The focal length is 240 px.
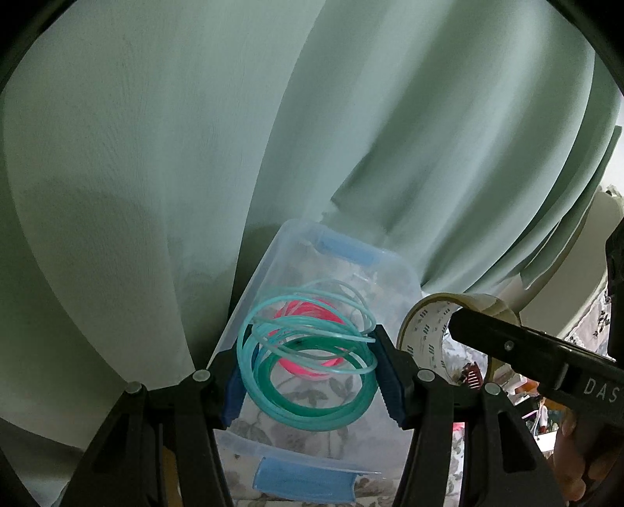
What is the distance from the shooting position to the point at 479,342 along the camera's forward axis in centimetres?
9.7

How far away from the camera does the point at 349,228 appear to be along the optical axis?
531 mm

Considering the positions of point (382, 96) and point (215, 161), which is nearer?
point (215, 161)

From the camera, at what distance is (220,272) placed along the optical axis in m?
0.333

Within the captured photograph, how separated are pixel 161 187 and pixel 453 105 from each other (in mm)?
419

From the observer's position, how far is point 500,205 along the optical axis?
358 mm

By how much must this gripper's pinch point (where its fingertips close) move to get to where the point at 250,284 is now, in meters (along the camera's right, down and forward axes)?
(-0.059, -0.018, 0.100)

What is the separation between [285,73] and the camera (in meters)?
0.180

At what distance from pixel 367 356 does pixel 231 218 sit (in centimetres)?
24.3

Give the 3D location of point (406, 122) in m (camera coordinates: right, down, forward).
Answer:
(0.167, -0.254, 0.338)

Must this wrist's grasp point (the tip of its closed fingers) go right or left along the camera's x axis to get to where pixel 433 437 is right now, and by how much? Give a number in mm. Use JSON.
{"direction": "right", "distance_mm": 34}

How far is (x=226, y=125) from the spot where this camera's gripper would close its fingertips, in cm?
18.0

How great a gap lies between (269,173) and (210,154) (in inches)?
8.06

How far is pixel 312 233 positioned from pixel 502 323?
0.286 metres

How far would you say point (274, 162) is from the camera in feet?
1.185

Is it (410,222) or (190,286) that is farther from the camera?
(410,222)

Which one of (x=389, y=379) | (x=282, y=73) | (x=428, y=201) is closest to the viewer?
(x=389, y=379)

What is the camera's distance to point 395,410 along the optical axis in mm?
72

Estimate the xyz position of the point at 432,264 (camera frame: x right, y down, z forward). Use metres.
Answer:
(0.293, -0.010, 0.526)

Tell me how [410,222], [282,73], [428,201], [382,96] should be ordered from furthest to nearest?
[410,222], [428,201], [382,96], [282,73]

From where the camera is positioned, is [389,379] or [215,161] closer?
[389,379]

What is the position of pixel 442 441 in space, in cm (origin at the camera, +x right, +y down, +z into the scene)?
(3.6, 4.7, 4.5)

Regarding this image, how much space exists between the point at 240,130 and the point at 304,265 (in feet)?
0.769

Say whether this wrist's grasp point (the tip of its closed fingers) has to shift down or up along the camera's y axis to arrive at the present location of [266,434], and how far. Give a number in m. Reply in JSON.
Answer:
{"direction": "down", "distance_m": 0.184}

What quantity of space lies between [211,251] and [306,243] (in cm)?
14.2

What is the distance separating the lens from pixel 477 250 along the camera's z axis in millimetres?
429

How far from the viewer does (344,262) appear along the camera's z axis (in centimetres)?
37.3
